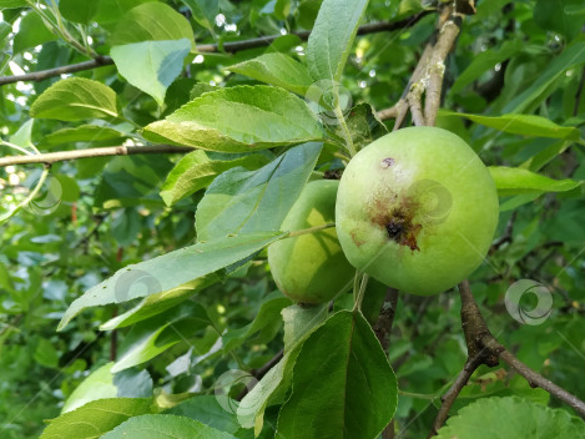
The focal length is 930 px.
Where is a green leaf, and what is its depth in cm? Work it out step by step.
Location: (169, 272)
Opposite edges: (64, 314), (278, 235)
Apparent span = sqrt((278 - 64)^2 + (314 - 235)^2) = 228 px
Real span ≈ 7.2 cm
Depth = focal length * real span / apparent span = 930 * 7.2 / 228 = 29.4 cm
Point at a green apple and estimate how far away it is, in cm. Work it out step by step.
Location: (417, 210)
Opposite edges: (417, 127), (417, 293)
Apparent span = 293 - 127 = 166 px
Real span ≈ 5.5 cm
Depth = focal length * real span / apparent span = 930 * 5.5 / 166 = 30.8 cm
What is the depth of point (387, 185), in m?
0.308
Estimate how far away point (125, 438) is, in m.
0.315
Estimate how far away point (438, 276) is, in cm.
31.4
